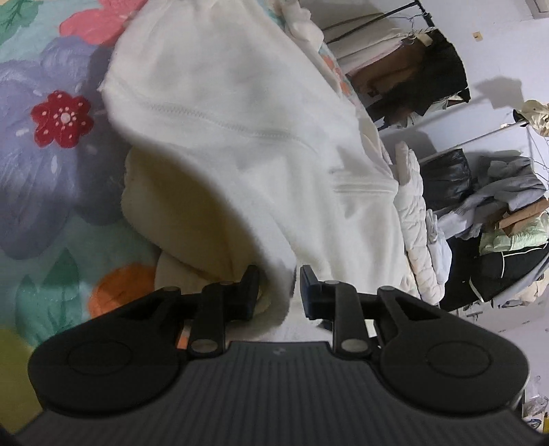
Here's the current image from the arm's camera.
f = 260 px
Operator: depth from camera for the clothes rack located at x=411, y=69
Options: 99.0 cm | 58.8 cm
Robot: 99.0 cm
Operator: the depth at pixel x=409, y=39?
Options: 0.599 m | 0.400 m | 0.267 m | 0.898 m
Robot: 0.898 m
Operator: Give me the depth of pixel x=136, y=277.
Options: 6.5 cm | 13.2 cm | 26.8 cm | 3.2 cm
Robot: 13.2 cm
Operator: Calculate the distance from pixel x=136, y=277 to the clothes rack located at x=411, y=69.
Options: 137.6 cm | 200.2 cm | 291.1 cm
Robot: 137.6 cm
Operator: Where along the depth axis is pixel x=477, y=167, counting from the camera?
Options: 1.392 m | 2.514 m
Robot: 1.392 m
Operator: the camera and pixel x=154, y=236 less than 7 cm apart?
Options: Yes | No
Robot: No
